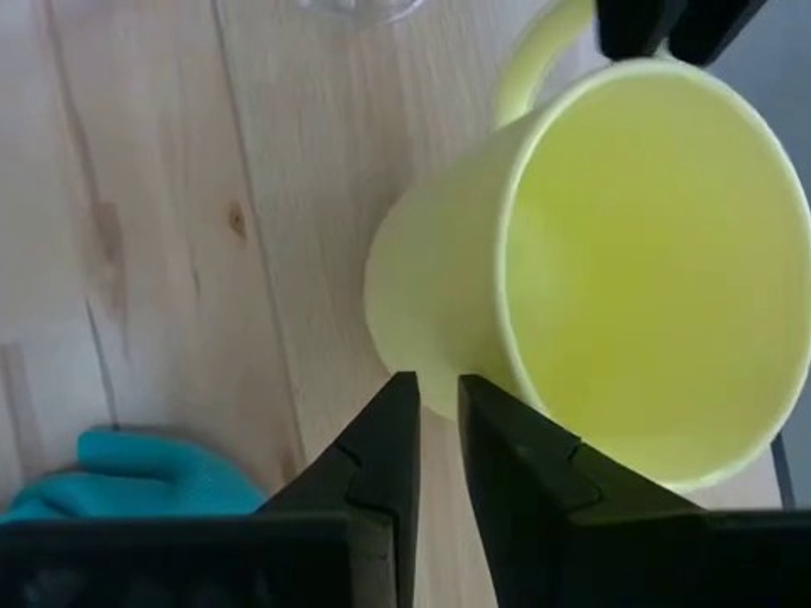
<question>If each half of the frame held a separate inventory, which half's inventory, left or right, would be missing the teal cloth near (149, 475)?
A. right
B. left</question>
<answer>A</answer>
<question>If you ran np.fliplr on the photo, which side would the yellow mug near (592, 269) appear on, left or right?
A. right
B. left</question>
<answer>B</answer>
